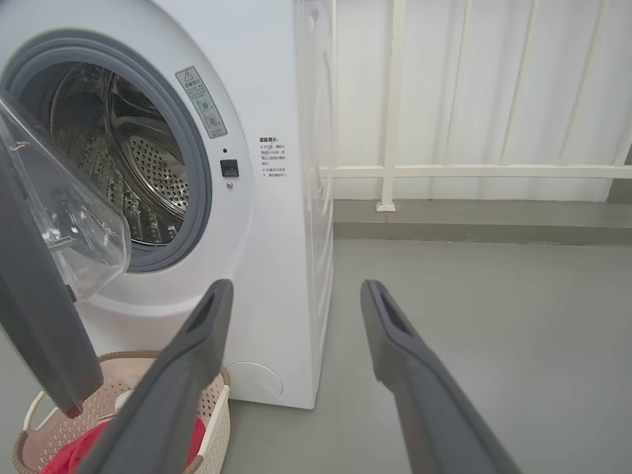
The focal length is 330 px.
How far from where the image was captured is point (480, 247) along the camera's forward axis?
118.3 cm

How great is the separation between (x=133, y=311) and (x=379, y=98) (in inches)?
43.43

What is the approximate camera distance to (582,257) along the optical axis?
3.594ft

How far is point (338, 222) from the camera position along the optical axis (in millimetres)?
1256

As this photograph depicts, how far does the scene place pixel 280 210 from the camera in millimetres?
412

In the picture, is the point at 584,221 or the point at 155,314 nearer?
the point at 155,314

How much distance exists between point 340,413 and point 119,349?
43.9 cm

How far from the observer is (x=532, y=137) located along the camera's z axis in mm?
1245

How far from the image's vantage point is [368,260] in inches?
44.10

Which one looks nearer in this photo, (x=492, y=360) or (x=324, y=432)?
(x=324, y=432)

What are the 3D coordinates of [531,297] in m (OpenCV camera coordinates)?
(0.580, 0.164, 0.910)

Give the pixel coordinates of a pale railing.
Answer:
(491, 170)

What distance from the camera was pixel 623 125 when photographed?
1.22 metres

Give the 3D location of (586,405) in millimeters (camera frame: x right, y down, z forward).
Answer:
(503, 313, 603)

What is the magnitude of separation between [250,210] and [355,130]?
0.98m

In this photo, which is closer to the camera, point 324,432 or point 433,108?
point 324,432

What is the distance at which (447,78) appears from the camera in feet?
4.00

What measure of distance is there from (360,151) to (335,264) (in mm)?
502
